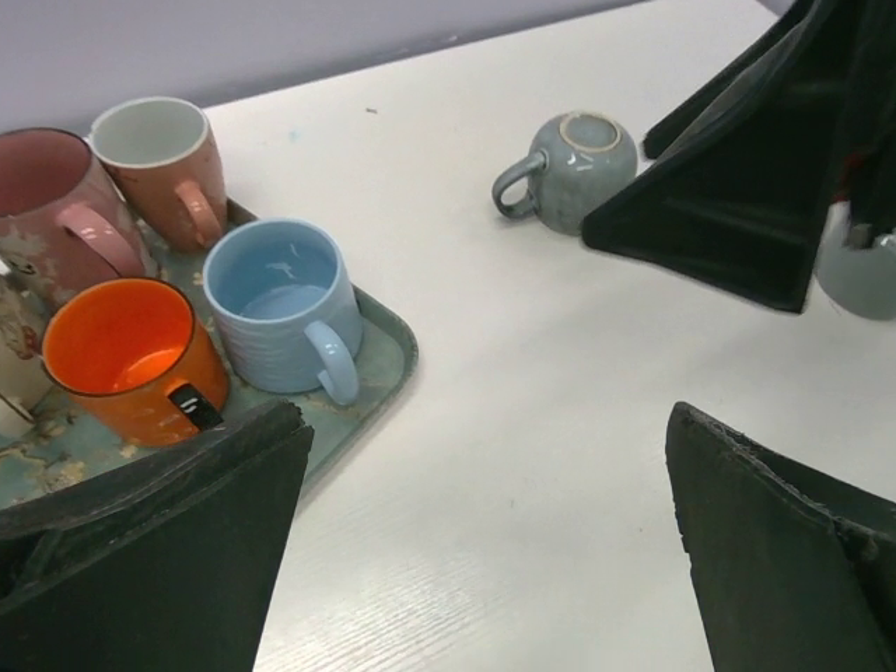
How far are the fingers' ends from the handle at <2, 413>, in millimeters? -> 347 mm
